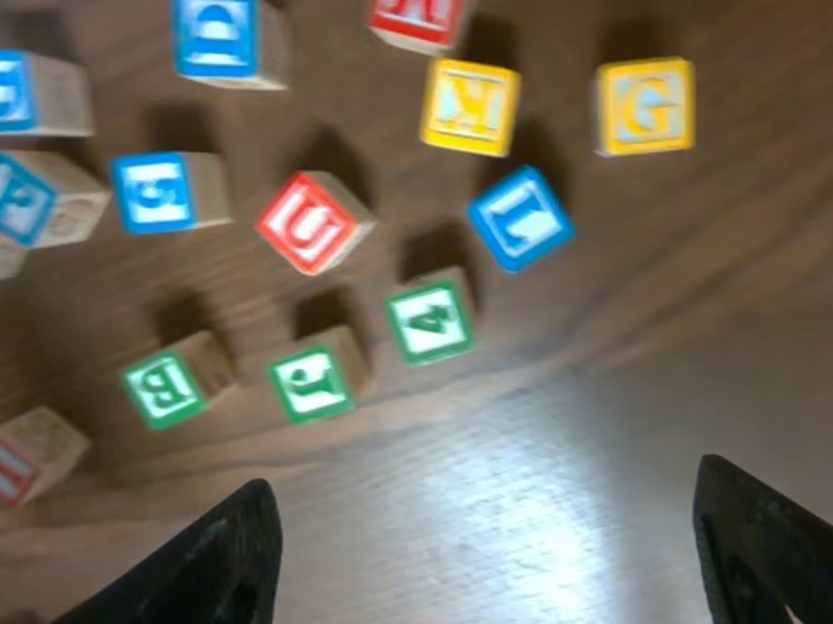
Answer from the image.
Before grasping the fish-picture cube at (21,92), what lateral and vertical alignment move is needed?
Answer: Shift it 17.6 cm to the left and 5.8 cm up.
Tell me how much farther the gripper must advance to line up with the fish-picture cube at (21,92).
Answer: 16.1 cm from the fingertips.
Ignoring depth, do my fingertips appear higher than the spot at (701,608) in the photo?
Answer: Yes.
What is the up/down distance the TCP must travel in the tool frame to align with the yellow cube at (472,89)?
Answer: It's 5.9 cm up.
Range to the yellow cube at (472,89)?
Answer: Depth: 20.2 cm.
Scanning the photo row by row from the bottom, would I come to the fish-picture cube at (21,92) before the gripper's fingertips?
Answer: No.
